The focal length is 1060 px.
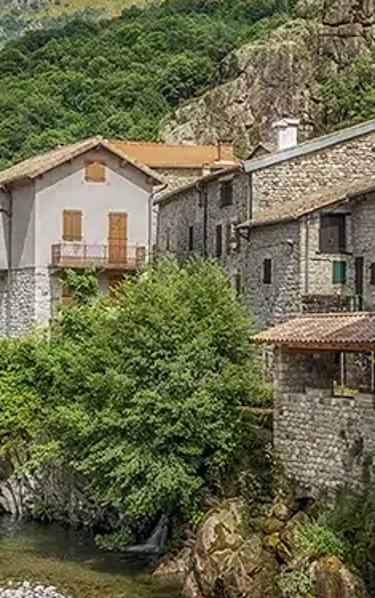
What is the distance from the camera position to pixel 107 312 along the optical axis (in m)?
36.3

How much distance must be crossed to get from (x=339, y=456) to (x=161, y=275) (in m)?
11.9

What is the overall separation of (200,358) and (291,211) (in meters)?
9.52

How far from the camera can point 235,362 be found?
30.9 meters

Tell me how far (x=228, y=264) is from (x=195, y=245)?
15.3 feet

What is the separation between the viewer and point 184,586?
26.4 m

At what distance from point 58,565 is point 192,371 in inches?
265

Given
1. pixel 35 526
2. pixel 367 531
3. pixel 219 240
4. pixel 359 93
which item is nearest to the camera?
pixel 367 531

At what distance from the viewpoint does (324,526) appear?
81.5 ft

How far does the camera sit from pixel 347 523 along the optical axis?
2489 cm

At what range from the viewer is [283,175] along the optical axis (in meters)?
40.9

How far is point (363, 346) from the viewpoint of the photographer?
25459mm

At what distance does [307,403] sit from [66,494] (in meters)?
12.7

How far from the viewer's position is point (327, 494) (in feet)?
86.7

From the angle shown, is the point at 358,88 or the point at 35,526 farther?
the point at 358,88

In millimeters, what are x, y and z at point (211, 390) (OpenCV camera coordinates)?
(664, 2542, 29544)

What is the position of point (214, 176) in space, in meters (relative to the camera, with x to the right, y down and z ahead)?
(1.12, -5.04, 43.72)

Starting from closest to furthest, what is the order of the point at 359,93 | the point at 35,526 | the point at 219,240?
the point at 35,526 → the point at 219,240 → the point at 359,93

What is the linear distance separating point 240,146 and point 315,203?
3980 centimetres

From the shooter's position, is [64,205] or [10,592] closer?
[10,592]

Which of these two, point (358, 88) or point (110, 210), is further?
point (358, 88)

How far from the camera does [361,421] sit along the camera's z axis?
25.6 meters

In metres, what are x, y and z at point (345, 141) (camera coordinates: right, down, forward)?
(6.14, -6.11, 41.08)
